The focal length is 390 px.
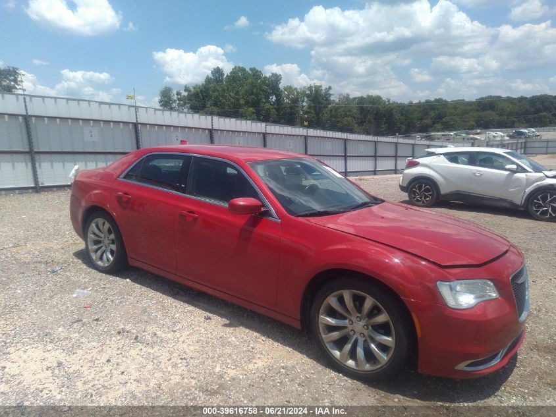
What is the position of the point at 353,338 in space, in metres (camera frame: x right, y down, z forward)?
(0.55, 0.95, 2.84)

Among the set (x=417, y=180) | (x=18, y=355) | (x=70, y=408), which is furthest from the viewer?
(x=417, y=180)

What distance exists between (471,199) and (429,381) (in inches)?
312

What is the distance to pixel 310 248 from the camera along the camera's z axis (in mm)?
2961

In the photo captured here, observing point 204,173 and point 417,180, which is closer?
point 204,173

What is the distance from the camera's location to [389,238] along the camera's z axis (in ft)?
9.26

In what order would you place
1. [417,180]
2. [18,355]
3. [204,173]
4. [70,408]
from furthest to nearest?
1. [417,180]
2. [204,173]
3. [18,355]
4. [70,408]

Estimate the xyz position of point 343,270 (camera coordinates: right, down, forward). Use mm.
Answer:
(478, 451, 2832)

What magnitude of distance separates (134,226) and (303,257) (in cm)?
216

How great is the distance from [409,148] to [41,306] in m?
26.5

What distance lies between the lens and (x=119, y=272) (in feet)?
15.3

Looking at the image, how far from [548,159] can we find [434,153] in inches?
1371

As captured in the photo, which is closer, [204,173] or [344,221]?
[344,221]

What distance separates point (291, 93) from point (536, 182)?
2939 inches

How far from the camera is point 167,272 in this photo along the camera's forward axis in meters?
4.02

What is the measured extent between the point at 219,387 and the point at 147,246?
191cm

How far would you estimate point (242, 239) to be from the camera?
3320mm

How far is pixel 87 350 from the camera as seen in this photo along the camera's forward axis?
3.15 meters

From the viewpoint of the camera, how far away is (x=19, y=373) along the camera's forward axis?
9.25ft

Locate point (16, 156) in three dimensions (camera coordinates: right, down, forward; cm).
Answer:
(-701, -139, 1040)

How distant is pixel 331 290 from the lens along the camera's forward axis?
2869 mm

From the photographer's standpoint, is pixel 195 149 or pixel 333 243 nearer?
pixel 333 243

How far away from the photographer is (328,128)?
79.9 meters
